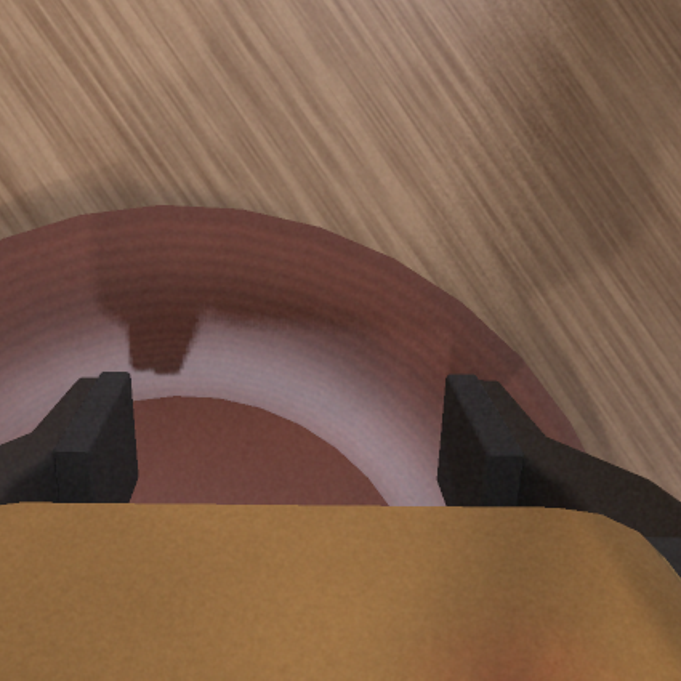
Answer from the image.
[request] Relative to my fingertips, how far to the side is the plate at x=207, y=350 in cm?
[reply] left by 2.0
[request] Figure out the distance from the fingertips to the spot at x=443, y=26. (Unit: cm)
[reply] 11.1
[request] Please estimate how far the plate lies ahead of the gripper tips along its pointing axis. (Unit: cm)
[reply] 2.8
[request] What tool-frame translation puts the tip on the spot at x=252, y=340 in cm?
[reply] left by 0.9; up by 0.8; forward by 2.7
